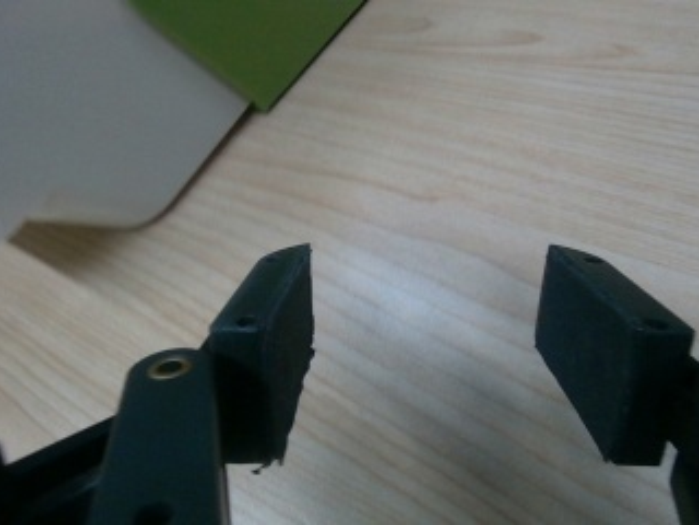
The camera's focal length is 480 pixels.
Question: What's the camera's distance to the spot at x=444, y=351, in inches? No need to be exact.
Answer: 5 in from the camera.

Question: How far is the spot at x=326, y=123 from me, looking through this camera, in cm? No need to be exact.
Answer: Depth: 19 cm.

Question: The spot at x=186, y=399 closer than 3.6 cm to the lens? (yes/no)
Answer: No.

